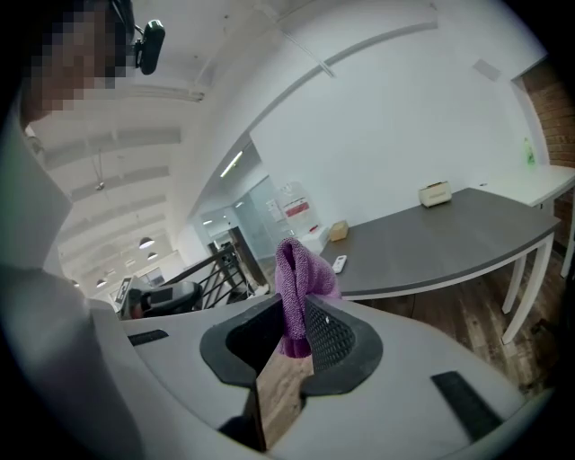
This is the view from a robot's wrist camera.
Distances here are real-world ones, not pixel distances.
the spot at (173,228) to the spot at (218,204) dist ... 5.6 feet
further back: the spot at (348,195) or the spot at (218,204) ... the spot at (218,204)
spatial distance the spot at (203,214) to the spot at (246,167) ... 6.4 feet
the spot at (276,230) camera range ... 12.1 feet
the spot at (203,214) depth ... 12.1 feet
